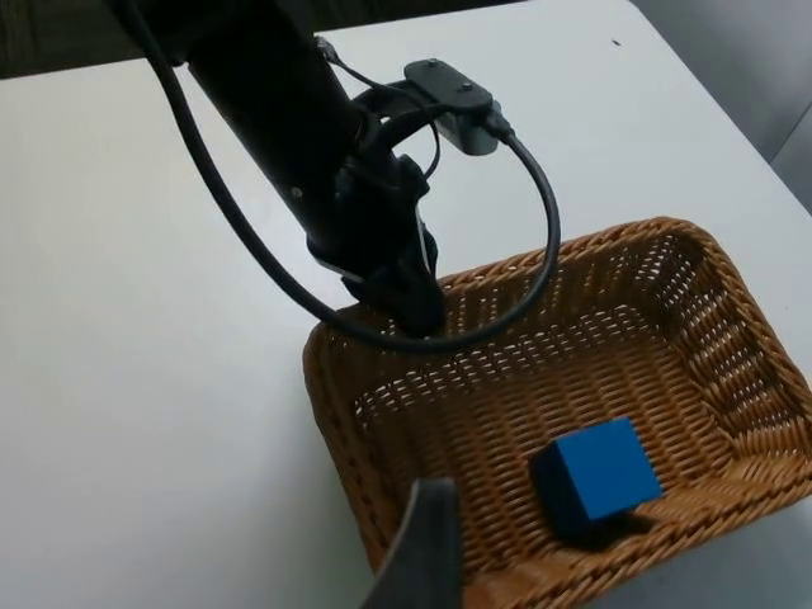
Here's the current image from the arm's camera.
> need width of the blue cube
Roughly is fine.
Best guess: 7 centimetres.
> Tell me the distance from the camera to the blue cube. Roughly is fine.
Roughly 44 centimetres from the viewpoint.
